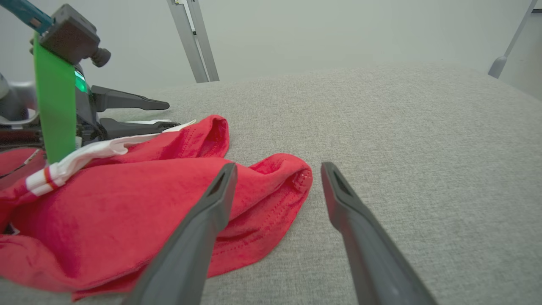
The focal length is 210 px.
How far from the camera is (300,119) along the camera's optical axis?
23.8cm

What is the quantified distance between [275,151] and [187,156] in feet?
0.26

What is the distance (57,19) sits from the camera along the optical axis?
145mm

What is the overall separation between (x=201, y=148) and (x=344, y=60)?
0.62 meters

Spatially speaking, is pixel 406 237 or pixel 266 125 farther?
pixel 266 125

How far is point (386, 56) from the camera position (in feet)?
2.12

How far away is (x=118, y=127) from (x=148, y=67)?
1.806 ft

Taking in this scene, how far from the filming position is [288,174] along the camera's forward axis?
13.0cm

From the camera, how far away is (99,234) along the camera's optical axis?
0.13m

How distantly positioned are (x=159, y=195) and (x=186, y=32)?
0.62 metres

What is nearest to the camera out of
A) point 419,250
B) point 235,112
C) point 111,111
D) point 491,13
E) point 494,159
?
point 419,250

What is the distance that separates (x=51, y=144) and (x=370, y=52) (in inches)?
29.39

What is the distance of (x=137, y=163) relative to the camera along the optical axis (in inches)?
6.04

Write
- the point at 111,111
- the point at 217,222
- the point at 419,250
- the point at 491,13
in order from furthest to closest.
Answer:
the point at 491,13 → the point at 111,111 → the point at 419,250 → the point at 217,222

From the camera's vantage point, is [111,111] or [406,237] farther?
[111,111]

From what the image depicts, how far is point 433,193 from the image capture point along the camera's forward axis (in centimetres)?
15.5

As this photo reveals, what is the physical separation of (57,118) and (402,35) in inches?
30.99

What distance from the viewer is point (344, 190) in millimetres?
89

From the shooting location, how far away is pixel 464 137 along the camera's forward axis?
0.20 metres

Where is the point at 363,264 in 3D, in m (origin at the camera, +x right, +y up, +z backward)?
(0.028, -0.033, -0.061)

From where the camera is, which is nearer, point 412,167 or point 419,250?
point 419,250

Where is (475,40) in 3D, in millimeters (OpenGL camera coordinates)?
(636, 350, -611)

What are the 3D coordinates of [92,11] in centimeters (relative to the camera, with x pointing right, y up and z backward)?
(-49.0, 39.2, -54.6)
